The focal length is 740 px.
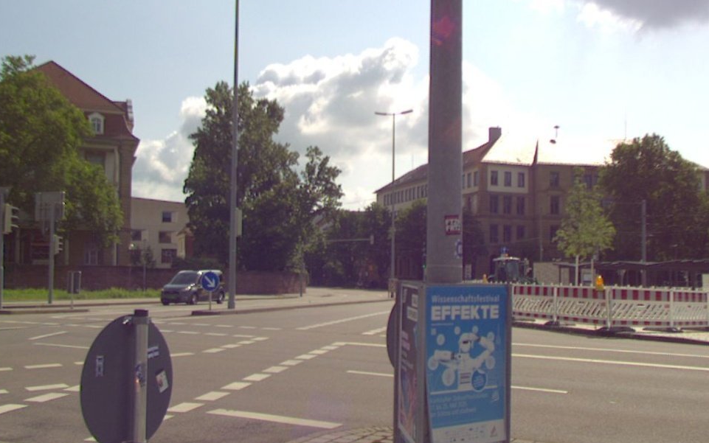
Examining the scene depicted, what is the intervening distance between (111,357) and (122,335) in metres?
4.04

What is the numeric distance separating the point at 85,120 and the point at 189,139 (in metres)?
10.8

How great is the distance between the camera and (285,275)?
77.7 m

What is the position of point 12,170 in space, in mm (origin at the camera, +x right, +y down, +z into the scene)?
(-25909, -3767, 54696)

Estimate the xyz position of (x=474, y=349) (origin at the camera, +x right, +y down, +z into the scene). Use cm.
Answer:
(220, 229, 1365)

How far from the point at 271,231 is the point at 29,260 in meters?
24.2

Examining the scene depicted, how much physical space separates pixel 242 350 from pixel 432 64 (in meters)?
9.78

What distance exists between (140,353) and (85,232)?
6308 centimetres

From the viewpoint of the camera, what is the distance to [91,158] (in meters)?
74.8

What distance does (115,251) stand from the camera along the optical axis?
74.7 meters

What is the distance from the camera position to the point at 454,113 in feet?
12.8

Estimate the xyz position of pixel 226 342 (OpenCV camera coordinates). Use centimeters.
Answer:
(-254, 232, 1438)

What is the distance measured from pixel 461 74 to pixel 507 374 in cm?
712

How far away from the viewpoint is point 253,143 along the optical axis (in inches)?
3067

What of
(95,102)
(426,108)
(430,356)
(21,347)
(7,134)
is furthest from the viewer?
(95,102)

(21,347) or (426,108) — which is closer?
(426,108)

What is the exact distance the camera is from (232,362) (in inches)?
445

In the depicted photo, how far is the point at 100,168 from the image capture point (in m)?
75.2

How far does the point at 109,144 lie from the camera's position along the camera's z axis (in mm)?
74974

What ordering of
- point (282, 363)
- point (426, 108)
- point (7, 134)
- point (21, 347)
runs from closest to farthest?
point (426, 108) < point (282, 363) < point (21, 347) < point (7, 134)

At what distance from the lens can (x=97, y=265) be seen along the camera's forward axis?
244 ft

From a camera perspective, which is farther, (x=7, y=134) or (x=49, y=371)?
(x=7, y=134)
